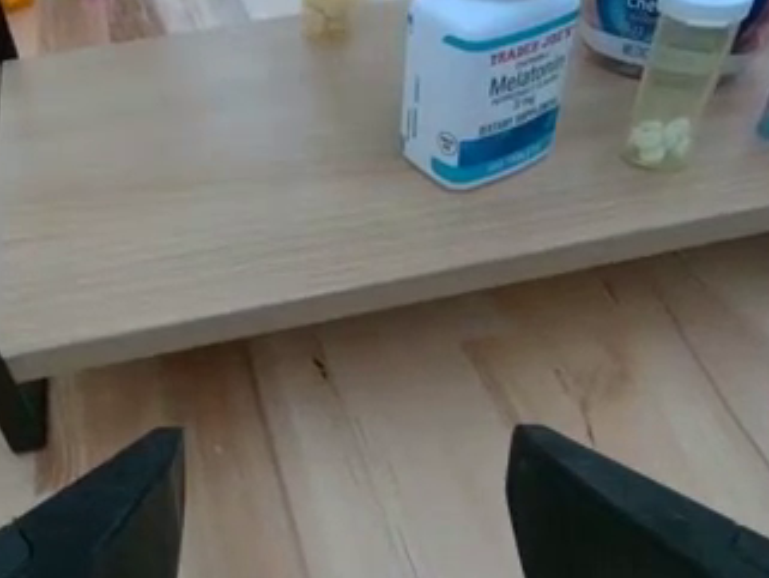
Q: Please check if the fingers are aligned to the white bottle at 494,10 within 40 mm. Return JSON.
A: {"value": false}
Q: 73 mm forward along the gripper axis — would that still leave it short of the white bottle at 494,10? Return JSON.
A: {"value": true}
